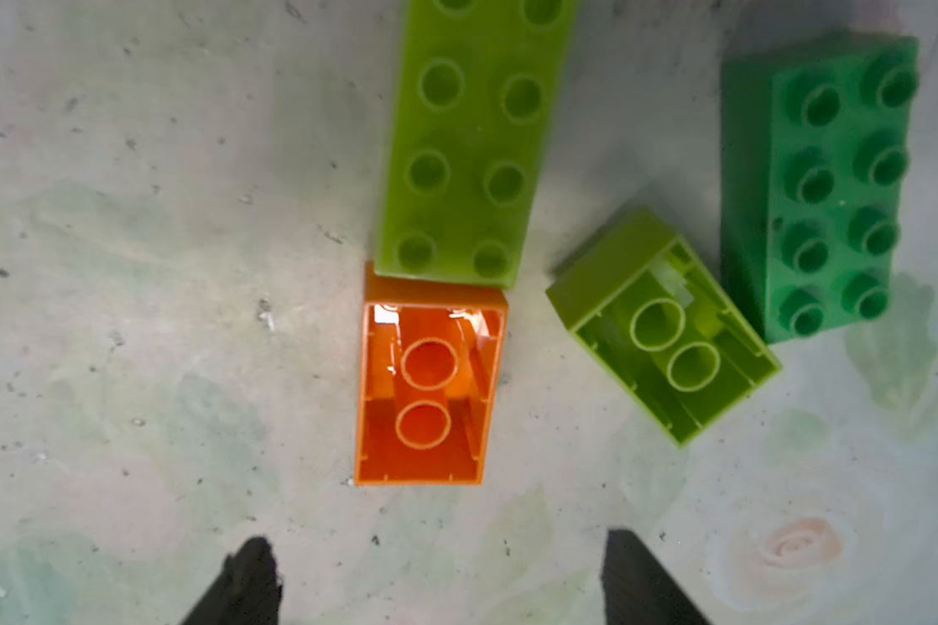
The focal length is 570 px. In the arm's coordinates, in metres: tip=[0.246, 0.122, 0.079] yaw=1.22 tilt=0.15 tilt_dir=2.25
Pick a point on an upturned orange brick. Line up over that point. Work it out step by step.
Upturned orange brick: at (427, 380)
Going straight down, the gripper lands at: (417, 401)
Gap right in the picture ≈ 0.002 m
Gap up in the picture ≈ 0.006 m
Picture right, in the arm's axes = (cos(yaw), sin(yaw)) = (cos(1.22), sin(1.22)) = (0.344, 0.939)
Picture up, in the arm's axes = (-sin(yaw), cos(yaw)) = (-0.939, 0.344)
Move = gap right * picture right + gap up * picture up = 0.002 * (0.344, 0.939) + 0.006 * (-0.939, 0.344) = (-0.005, 0.004) m
Target = tip + move = (0.246, 0.122) + (-0.005, 0.004) = (0.241, 0.126) m
Length of the move = sqrt((-0.005)^2 + 0.004^2) = 0.006 m
Lined up before moving (within 0.02 m)? 0.006 < 0.02, so yes
